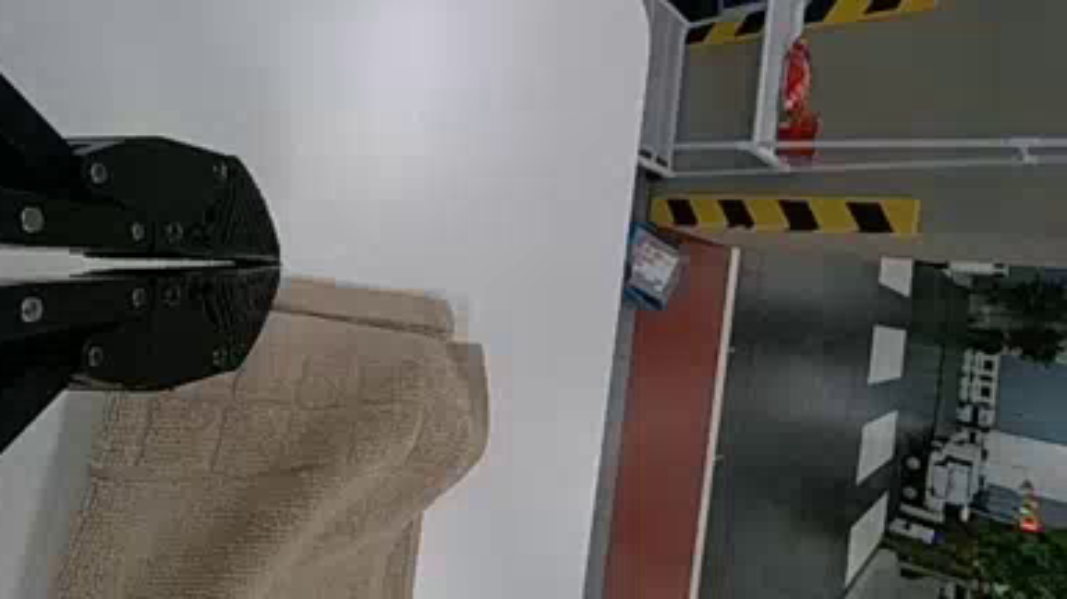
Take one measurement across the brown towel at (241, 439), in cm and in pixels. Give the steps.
Actual size ~ 17.7 cm
Opposite edges: (98, 439), (486, 439)
Apparent size = 486 - 98 = 388 px
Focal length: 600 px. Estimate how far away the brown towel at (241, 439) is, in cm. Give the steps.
Distance = focal length * actual size / apparent size = 600 * 17.7 / 388 = 27.4 cm
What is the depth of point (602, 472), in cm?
213.7
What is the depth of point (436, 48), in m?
0.317
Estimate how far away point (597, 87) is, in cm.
42.2
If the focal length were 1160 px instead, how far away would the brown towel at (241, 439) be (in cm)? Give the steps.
Distance = focal length * actual size / apparent size = 1160 * 17.7 / 388 = 52.9 cm
